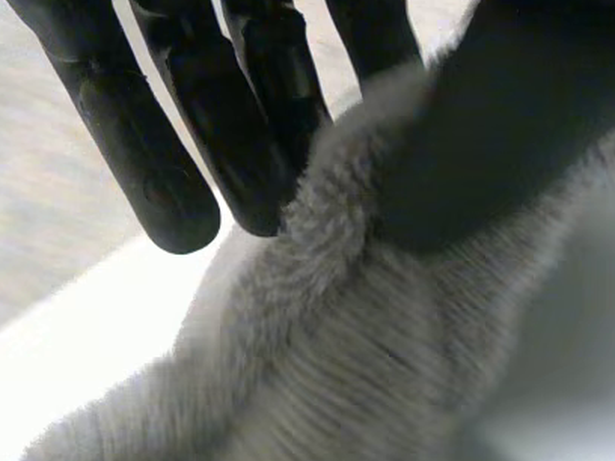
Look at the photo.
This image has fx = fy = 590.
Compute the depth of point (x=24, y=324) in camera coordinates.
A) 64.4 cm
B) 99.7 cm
A
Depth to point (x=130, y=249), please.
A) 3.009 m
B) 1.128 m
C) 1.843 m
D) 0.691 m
D
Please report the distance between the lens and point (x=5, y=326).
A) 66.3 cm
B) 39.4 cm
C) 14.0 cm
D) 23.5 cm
A
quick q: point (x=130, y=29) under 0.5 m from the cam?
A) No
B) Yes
A
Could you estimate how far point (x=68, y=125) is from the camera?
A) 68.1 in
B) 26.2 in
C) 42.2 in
B
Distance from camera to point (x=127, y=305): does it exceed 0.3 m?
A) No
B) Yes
B
